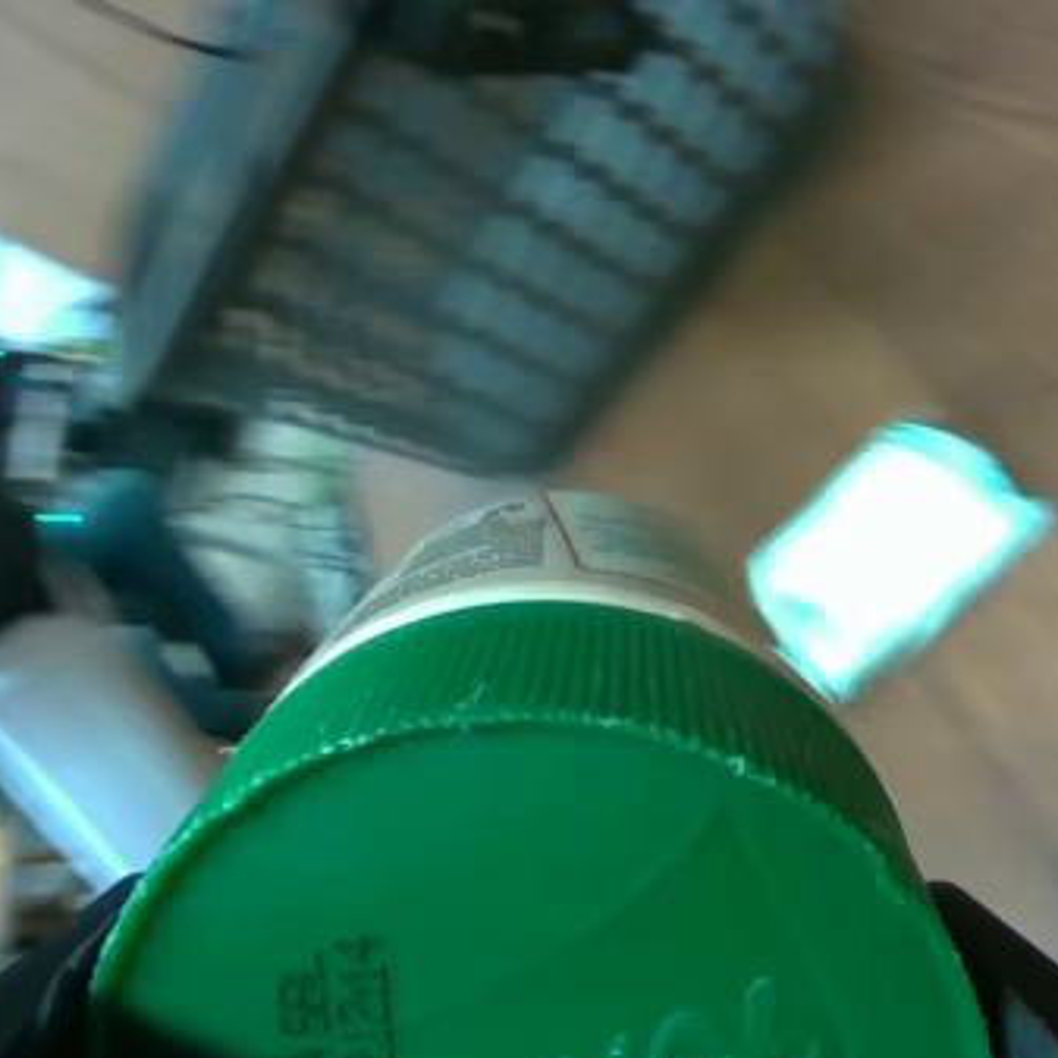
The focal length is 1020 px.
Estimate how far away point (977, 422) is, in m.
0.44
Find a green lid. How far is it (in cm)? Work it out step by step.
Position in the image: (529, 905)
Endpoints: (155, 866), (912, 866)
Apparent span = 912 - 155 = 757 px
True span ~ 5.1 cm
Distance = focal length * true span / apparent span = 1020 * 5.1 / 757 = 6.9 cm
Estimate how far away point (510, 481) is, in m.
0.72
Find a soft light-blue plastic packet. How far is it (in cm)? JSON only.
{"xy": [921, 522], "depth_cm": 41.9}
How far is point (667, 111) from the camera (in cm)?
52.4
